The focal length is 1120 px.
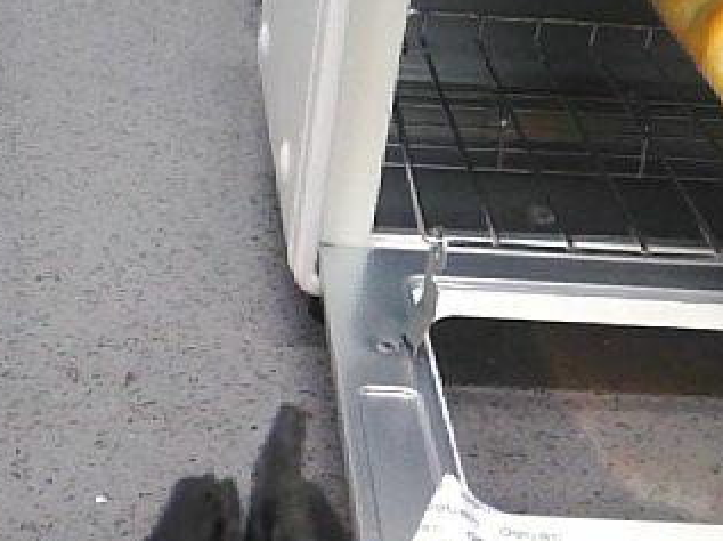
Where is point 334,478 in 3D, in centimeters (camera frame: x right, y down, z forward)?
(-0.9, 6.5, 35.1)

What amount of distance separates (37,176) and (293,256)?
0.157 metres

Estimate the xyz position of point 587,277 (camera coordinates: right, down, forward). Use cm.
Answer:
(7.7, 0.3, 39.5)

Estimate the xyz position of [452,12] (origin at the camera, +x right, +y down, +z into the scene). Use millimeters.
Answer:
(45, -128, 570)

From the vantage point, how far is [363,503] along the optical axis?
0.292 m

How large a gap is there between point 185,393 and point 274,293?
72 millimetres

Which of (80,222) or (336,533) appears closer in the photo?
(336,533)

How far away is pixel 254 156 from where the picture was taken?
0.530 m

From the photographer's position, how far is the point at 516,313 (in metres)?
0.376

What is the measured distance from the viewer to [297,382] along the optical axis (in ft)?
1.274

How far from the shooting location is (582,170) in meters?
0.489

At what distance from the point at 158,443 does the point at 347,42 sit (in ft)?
0.457

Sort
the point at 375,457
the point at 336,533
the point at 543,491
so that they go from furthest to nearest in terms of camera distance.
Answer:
1. the point at 543,491
2. the point at 375,457
3. the point at 336,533

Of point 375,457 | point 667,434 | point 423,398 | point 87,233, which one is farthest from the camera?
point 87,233

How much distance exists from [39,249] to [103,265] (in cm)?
2.8

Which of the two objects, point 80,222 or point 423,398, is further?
point 80,222

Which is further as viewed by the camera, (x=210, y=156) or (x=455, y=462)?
(x=210, y=156)

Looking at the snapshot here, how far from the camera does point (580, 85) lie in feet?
1.795

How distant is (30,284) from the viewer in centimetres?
41.6

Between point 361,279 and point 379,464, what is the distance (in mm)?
86

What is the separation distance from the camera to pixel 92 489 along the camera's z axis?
1.080 ft

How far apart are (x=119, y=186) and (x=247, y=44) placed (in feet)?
0.617

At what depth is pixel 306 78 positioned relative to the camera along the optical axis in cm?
37.6
